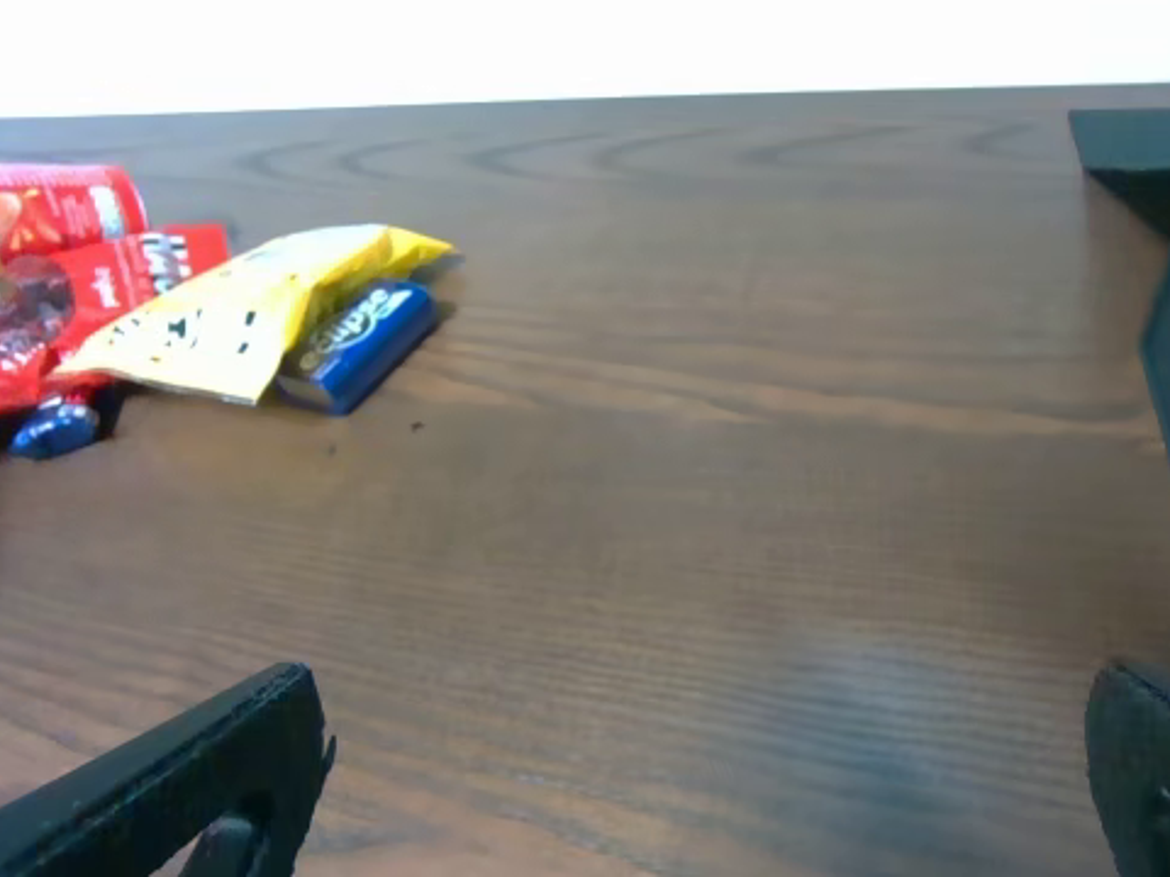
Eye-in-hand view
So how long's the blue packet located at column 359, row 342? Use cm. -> 8.2 cm
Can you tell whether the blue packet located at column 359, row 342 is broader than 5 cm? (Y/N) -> N
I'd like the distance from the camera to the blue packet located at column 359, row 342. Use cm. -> 36.7 cm
